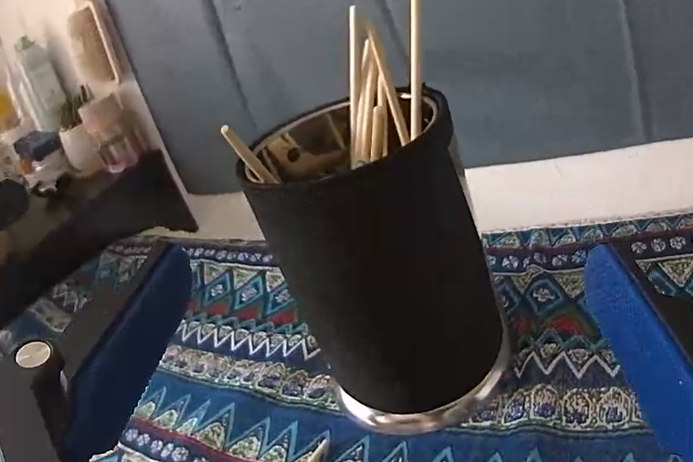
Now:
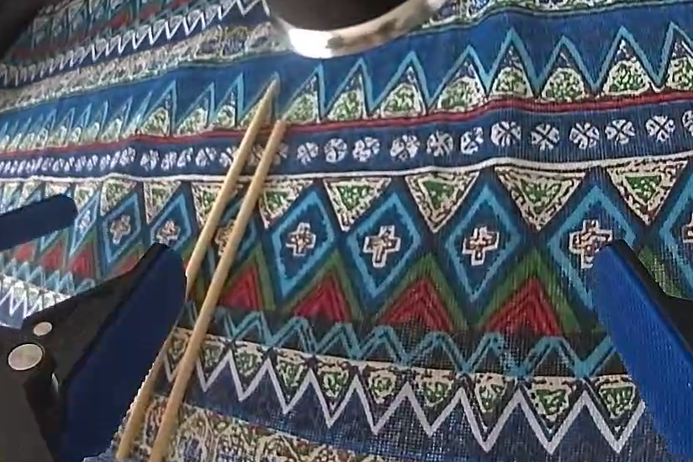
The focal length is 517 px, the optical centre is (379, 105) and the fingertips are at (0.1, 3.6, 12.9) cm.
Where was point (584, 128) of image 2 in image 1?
out of view
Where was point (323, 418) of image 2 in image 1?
out of view
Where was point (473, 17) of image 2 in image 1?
[506, 425]
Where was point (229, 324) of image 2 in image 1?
out of view
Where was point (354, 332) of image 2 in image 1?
out of view
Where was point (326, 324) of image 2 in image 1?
out of view
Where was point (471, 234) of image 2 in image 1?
out of view
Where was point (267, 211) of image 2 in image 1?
out of view
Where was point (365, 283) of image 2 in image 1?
out of view
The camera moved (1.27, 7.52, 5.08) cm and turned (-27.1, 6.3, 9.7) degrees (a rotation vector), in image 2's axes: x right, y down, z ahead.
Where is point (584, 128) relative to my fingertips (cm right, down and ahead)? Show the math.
Same point in image 1: out of view, so can't triangulate
Estimated depth ≈ 17.8 cm
Right of the camera ≈ 7.5 cm
Down from the camera ≈ 0.8 cm
Offset = (right, down, depth) - fingertips = (7.5, 0.8, 17.8) - (0.1, 3.6, 12.9) = (7.4, -2.8, 4.9) cm
Would closing now pinch that exact spot? no
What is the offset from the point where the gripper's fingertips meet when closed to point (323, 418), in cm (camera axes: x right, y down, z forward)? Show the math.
Same point in image 1: out of view, so can't triangulate
Estimated depth ≈ 14.7 cm
Right of the camera ≈ -1.9 cm
Down from the camera ≈ 10.3 cm
Offset = (right, down, depth) - fingertips = (-1.9, 10.3, 14.7) - (0.1, 3.6, 12.9) = (-2.0, 6.7, 1.8) cm
Would closing now pinch that exact spot? no
